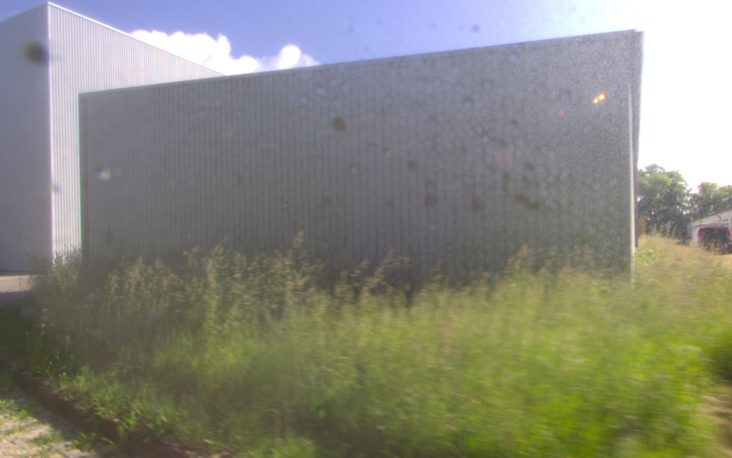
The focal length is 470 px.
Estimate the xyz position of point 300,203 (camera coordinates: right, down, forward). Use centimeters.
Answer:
(-141, -54, 1034)

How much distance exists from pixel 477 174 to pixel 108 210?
10712 mm

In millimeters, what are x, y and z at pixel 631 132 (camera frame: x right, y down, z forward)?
(4123, -1447, 7126)

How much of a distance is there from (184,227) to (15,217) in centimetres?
2366

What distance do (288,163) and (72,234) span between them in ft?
76.0

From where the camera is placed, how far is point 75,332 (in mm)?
6364

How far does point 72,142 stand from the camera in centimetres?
2820

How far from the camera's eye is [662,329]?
4.43 meters

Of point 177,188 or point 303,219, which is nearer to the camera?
point 303,219

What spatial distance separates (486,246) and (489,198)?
0.82 metres

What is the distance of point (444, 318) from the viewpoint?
207 inches

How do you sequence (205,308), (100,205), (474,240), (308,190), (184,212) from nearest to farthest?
(205,308) → (474,240) → (308,190) → (184,212) → (100,205)

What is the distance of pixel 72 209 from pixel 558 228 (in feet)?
93.7

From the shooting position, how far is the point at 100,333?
5.57m

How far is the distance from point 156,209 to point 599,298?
1130cm

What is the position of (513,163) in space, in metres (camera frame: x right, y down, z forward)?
(2.56, -1.09, 8.03)

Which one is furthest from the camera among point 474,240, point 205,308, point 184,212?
point 184,212

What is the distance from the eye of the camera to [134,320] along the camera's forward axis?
5.72 m

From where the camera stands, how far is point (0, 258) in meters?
30.2

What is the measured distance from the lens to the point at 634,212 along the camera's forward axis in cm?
717

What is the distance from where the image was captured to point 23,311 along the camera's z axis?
28.9ft

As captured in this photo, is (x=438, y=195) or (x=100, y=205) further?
(x=100, y=205)

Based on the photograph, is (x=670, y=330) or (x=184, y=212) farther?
(x=184, y=212)
